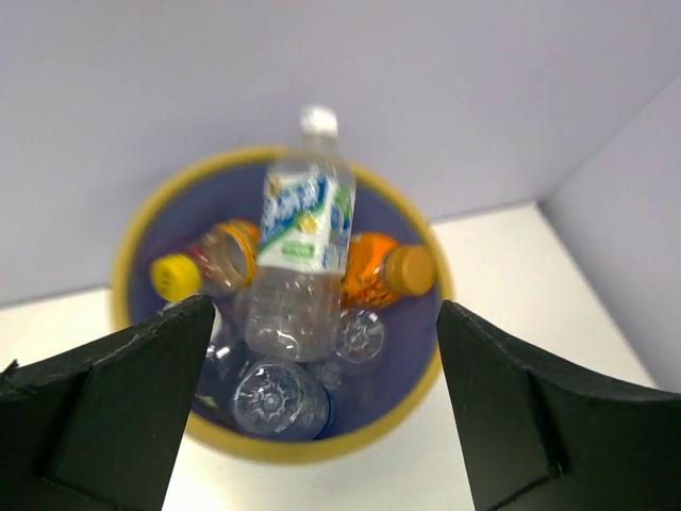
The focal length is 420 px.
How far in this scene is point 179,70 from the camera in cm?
31.9

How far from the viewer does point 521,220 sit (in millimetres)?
761

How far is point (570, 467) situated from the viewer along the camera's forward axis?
0.06m

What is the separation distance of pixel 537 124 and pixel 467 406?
0.55 metres

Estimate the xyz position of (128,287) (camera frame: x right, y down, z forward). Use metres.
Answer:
(-0.144, 0.019, 0.281)

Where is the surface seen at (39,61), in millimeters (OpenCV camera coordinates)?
(-203, -134, 279)

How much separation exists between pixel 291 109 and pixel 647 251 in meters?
0.61

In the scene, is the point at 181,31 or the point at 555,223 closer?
the point at 181,31

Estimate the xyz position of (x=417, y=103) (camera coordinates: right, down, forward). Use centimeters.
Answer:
(8.2, -16.6, 44.3)

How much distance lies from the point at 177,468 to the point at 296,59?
43.4 cm

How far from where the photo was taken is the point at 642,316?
2.256ft

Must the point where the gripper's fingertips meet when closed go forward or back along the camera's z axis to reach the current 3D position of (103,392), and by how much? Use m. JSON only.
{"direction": "back", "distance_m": 0.066}

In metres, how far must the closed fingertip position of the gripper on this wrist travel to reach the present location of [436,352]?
0.17

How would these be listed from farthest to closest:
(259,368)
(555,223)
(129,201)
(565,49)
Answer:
(555,223), (565,49), (129,201), (259,368)

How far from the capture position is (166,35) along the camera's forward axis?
292 mm

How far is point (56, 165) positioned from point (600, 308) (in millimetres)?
788

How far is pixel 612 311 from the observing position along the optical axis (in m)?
0.73

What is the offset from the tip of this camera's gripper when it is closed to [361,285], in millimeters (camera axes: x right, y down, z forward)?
(23, 4, 187)

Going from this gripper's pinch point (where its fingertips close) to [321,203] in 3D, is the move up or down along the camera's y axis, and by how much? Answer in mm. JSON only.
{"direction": "up", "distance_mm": 56}

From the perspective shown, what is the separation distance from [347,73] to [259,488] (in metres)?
0.44

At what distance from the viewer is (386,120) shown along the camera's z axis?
1.477 ft

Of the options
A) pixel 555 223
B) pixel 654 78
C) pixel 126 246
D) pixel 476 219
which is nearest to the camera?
pixel 126 246

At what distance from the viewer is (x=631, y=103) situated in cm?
59.5

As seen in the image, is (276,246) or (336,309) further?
(336,309)

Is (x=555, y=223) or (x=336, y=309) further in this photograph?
(x=555, y=223)

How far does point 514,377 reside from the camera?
0.274 feet

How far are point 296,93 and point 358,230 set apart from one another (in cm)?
13.6
